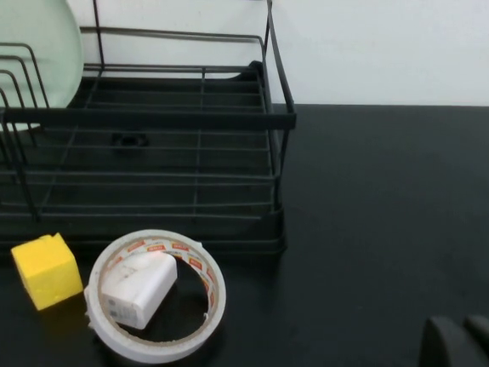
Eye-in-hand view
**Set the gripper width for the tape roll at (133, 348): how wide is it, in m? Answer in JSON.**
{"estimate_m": 0.100}

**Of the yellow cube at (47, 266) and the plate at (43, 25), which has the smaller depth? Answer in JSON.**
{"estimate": "yellow cube"}

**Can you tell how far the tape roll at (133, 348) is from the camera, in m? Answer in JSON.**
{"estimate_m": 0.348}

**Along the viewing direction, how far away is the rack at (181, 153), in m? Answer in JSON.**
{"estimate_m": 0.551}

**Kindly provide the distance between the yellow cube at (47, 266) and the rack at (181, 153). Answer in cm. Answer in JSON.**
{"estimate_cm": 21.0}

